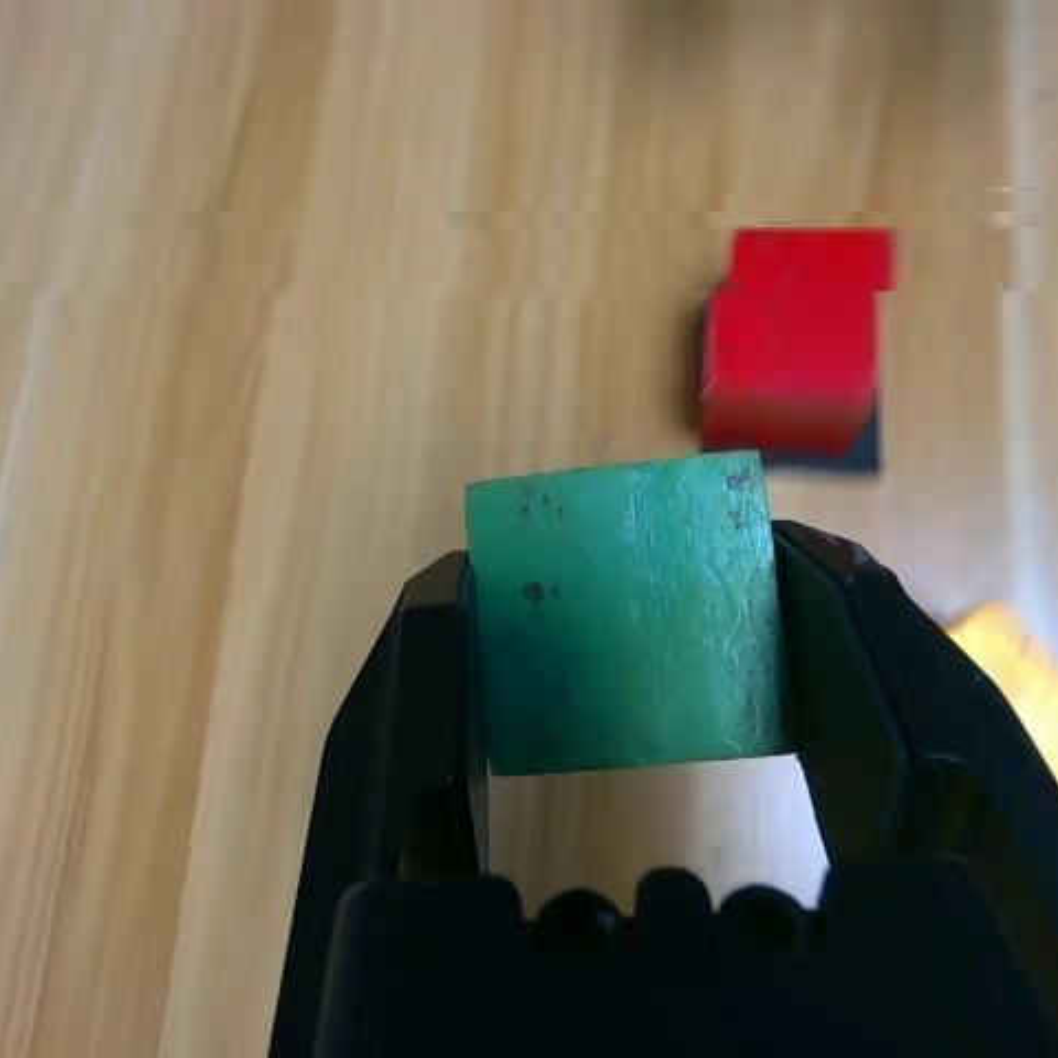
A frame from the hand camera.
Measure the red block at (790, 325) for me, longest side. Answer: 57 millimeters
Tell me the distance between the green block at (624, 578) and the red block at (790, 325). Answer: 125 millimeters
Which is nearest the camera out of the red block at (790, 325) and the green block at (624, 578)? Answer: The green block
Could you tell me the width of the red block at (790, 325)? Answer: 40 millimeters
